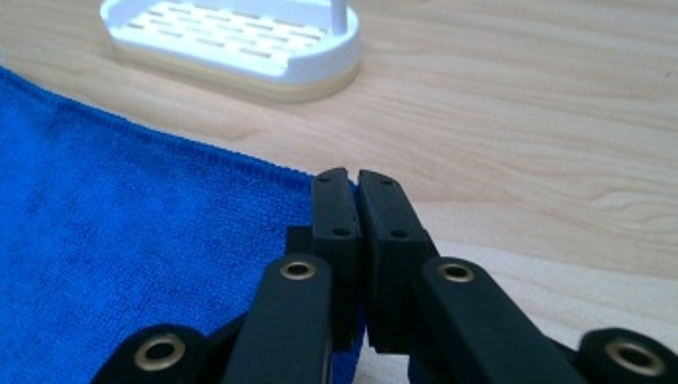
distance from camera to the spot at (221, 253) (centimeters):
14.8
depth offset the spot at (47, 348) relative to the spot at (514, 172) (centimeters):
-5.4
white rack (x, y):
(230, 31)
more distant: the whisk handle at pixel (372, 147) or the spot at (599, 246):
Whisk handle not visible.
